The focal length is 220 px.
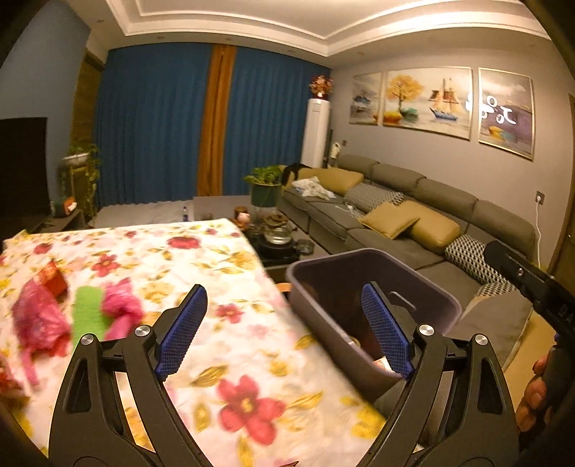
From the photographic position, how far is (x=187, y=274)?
348mm

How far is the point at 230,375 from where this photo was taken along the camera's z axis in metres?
0.19

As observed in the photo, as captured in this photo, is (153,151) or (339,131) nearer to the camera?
(153,151)

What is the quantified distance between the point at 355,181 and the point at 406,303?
2246 millimetres

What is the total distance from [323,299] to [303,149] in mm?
3202

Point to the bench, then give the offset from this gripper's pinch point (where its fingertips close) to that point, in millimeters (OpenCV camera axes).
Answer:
[201,259], offset (-161, 23, 269)

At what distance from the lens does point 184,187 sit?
286.6 centimetres

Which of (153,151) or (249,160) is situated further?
(249,160)

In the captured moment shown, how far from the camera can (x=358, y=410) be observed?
0.16 metres

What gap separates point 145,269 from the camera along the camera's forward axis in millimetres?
335

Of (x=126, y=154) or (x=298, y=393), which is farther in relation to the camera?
(x=126, y=154)

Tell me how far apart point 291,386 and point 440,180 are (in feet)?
7.37

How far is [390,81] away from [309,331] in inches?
115.49

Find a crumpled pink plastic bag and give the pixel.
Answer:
(40, 323)

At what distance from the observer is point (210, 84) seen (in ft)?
8.01

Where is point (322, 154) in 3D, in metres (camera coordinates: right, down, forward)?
(0.568, -1.152, 3.210)

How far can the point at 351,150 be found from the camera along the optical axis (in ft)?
9.53

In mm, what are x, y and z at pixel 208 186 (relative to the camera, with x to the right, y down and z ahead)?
(-1106, -617, 3008)

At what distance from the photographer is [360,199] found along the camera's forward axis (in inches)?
83.81

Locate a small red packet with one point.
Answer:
(54, 280)
